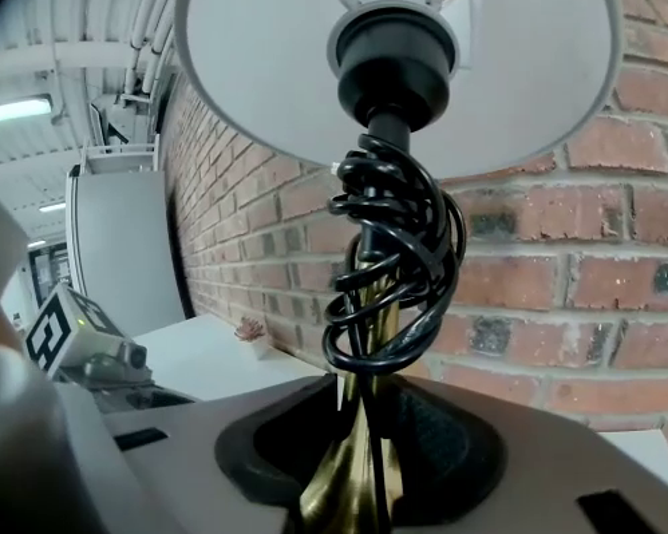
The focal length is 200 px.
1. Relative to the camera, is the point at x=218, y=281 farther off than the point at x=366, y=296? True or false?
true
2. What's the distance to the point at x=528, y=180 from the camera position? Roughly is fine.
11cm
3. Of the point at x=284, y=304 and the point at x=518, y=390, which one is farther from the camera?
the point at x=284, y=304
4. What is the distance between the camera and the point at x=194, y=130? Roughly is fine.
68cm
5. Estimate depth: the point at x=466, y=269. Roughly is fine.
16cm
